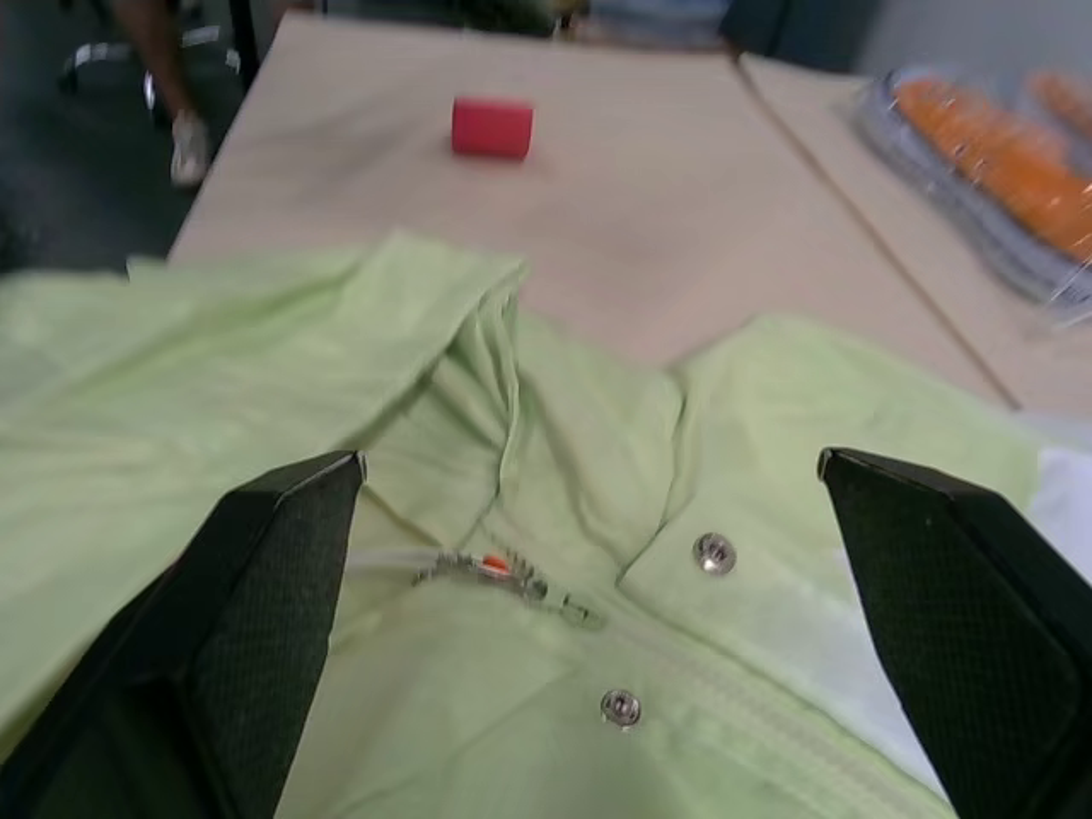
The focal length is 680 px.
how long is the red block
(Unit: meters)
Judging from the image, the red block is about 0.048 m long.
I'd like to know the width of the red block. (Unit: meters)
The width of the red block is 0.032 m.
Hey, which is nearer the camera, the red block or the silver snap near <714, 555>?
Between the red block and the silver snap near <714, 555>, the lens is nearest to the silver snap.
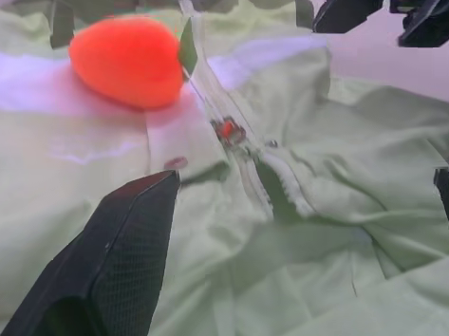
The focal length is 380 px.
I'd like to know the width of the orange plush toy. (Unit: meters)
The width of the orange plush toy is 0.071 m.
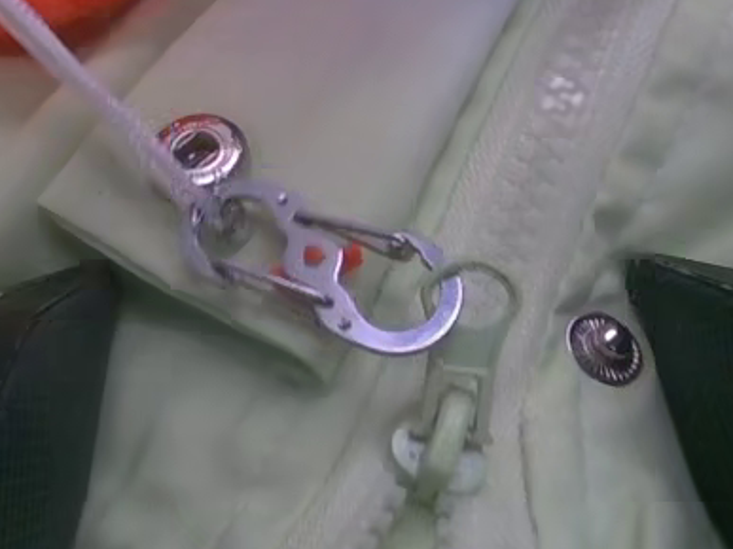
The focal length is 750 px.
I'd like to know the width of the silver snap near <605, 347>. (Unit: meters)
The width of the silver snap near <605, 347> is 0.010 m.
